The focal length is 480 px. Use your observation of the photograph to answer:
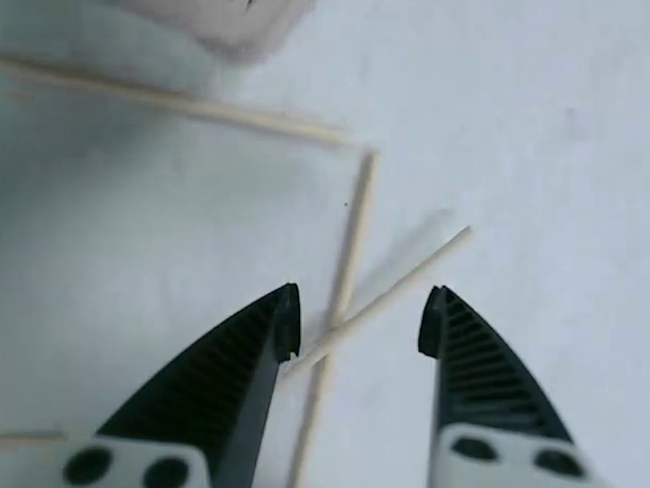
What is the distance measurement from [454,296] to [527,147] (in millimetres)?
84

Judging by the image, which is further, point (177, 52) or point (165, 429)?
point (177, 52)

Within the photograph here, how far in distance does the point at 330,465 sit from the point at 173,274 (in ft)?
0.353

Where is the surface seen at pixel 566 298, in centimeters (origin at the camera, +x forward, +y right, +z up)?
(19.0, 9.4, -2.1)

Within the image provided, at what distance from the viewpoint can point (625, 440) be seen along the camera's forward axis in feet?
0.666

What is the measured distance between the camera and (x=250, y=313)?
0.121 m

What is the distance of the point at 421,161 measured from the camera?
0.179 m

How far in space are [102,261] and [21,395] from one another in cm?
7.3

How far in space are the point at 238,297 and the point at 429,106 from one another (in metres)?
0.104

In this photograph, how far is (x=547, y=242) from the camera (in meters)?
0.185

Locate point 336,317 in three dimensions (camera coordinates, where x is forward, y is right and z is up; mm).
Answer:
(195, 5, -30)

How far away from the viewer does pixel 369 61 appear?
0.171 meters

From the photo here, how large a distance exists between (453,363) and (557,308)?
11.2cm

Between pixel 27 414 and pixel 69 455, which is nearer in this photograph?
pixel 69 455

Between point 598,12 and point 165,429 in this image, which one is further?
point 598,12

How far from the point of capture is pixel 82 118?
17.7 centimetres

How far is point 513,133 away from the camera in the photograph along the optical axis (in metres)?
0.176

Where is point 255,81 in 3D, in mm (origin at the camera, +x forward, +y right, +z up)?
(173, -25, 59)

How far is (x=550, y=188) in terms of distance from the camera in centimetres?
18.0

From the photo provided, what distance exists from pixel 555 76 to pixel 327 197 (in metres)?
0.092

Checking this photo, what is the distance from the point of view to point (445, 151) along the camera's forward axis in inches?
7.00
